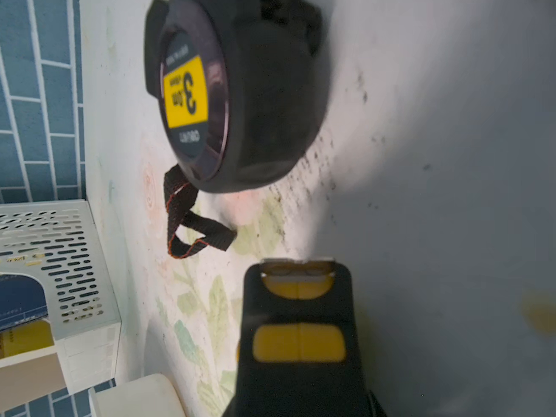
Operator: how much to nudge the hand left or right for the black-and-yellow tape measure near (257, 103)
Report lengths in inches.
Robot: left by 0.4
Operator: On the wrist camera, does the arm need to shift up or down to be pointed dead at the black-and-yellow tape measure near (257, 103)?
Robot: up
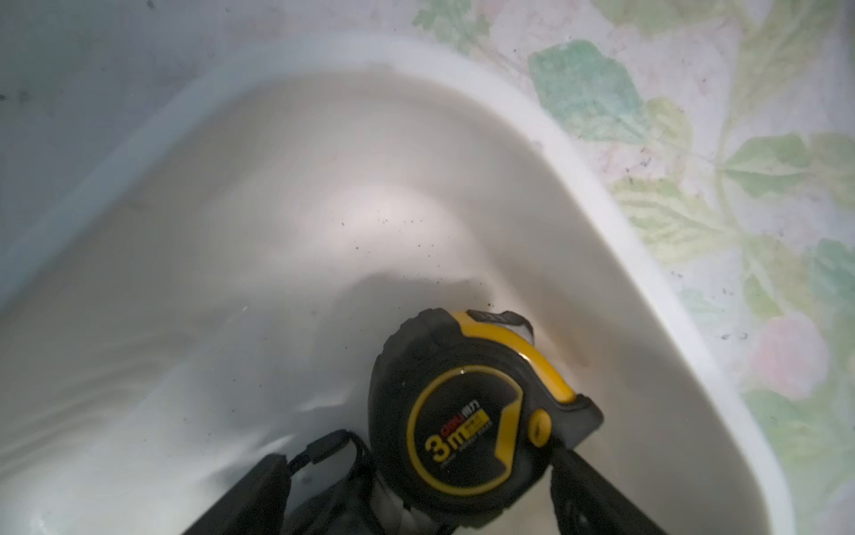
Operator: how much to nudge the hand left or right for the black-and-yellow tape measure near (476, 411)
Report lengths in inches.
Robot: right by 0.7
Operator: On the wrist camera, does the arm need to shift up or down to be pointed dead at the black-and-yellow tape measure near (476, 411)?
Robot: up
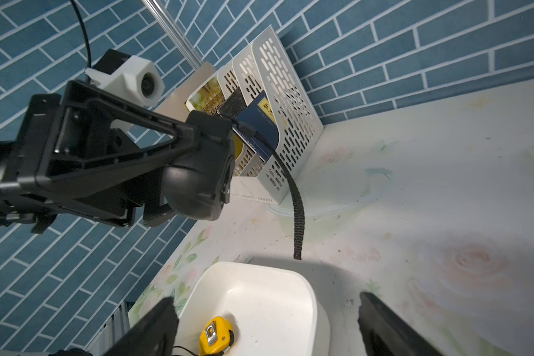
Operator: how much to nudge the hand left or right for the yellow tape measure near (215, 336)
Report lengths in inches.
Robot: left by 3.1
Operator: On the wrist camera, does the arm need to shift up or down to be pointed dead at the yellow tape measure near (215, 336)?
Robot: down
